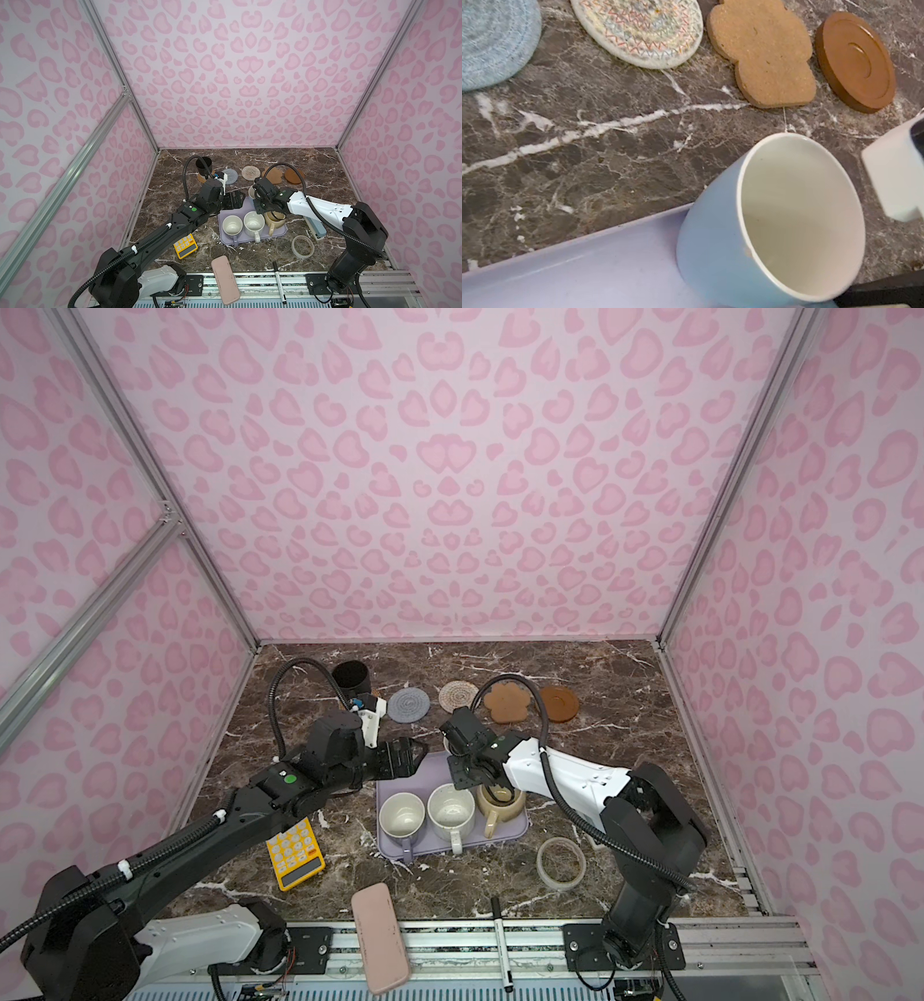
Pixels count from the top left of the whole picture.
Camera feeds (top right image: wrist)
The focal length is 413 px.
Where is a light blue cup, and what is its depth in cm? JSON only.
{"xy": [717, 249], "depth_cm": 21.5}
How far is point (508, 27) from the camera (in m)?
0.263
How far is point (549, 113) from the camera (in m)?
0.267
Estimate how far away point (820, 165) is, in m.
0.232
